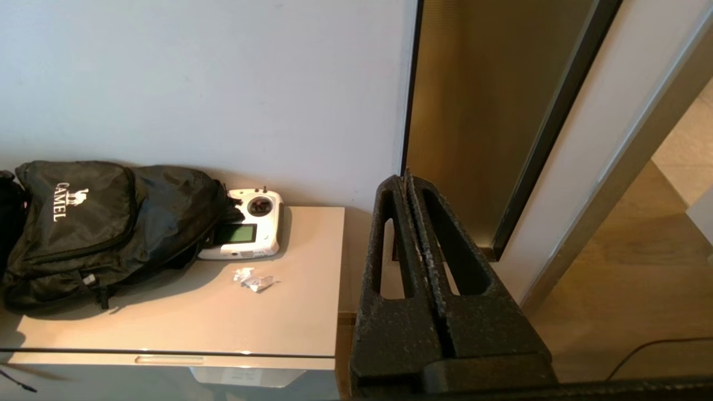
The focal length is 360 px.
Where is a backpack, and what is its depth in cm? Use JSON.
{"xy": [120, 223], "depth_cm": 69.1}
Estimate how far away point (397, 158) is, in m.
0.758
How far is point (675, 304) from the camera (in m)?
1.460
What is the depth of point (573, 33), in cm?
57.0
